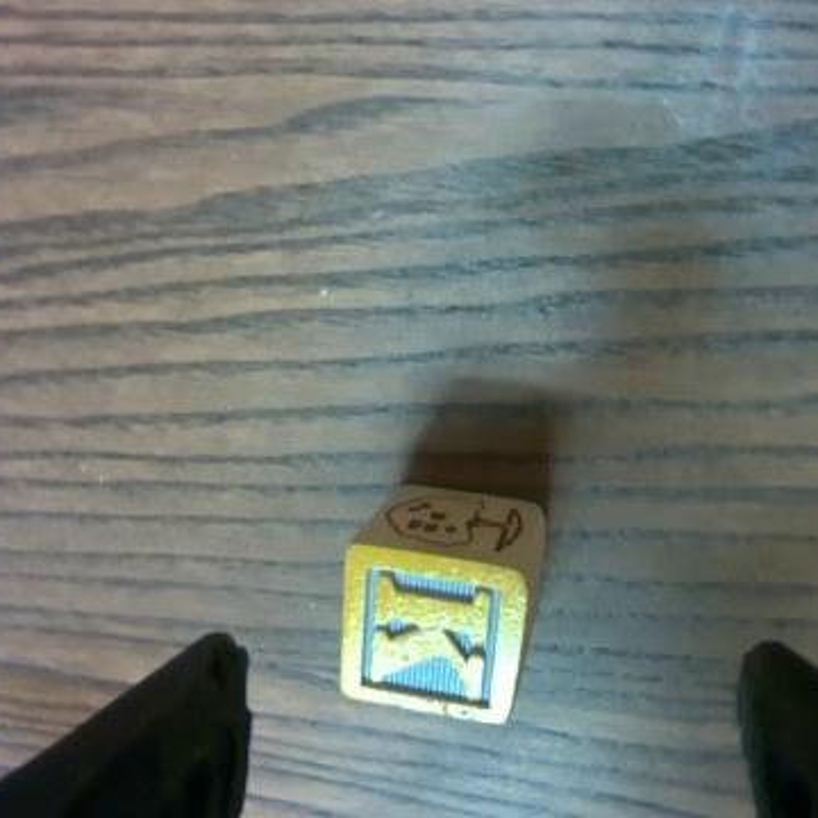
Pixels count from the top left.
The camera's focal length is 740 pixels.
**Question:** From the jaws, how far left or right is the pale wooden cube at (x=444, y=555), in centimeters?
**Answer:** That's 1.1 centimeters to the left.

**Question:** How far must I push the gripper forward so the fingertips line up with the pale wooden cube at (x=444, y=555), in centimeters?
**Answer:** Approx. 2.7 centimeters.

